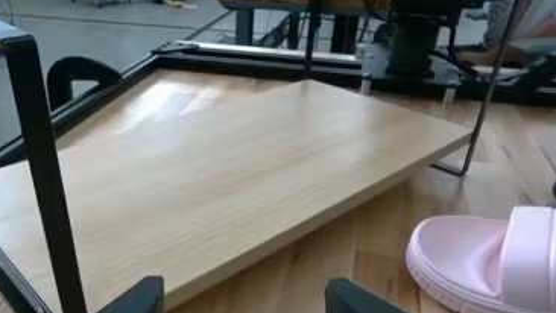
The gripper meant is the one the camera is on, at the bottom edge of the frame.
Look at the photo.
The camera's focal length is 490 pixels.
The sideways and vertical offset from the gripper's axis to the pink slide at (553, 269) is 0.181 m to the right and 0.064 m down.
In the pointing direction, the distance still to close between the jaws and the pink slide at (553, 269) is 0.147 m.
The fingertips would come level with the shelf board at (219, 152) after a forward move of 0.308 m.
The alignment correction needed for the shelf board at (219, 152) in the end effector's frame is 0.001 m to the left and 0.034 m down.
